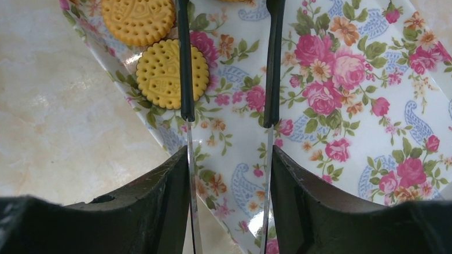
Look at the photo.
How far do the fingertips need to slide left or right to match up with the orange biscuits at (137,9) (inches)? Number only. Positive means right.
-2.5
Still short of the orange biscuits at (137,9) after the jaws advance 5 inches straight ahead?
no
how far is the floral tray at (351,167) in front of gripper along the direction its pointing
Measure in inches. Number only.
0.5
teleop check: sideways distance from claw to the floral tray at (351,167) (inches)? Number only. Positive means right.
+3.5
